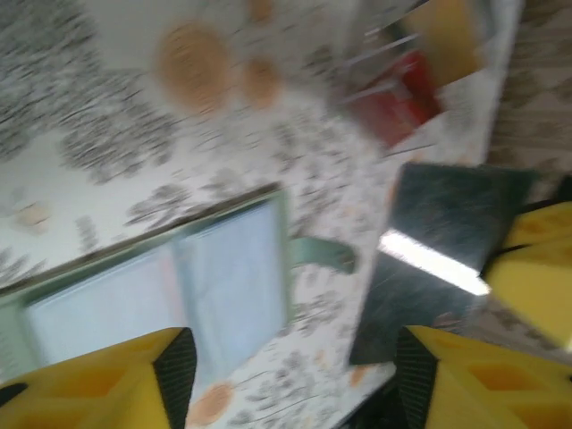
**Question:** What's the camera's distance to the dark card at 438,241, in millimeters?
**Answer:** 122

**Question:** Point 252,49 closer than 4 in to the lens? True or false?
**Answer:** false

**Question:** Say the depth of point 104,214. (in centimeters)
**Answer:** 14.6

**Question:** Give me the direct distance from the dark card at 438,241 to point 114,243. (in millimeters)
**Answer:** 132

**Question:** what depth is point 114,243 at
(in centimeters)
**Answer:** 15.2

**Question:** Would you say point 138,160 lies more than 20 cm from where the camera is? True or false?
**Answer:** false

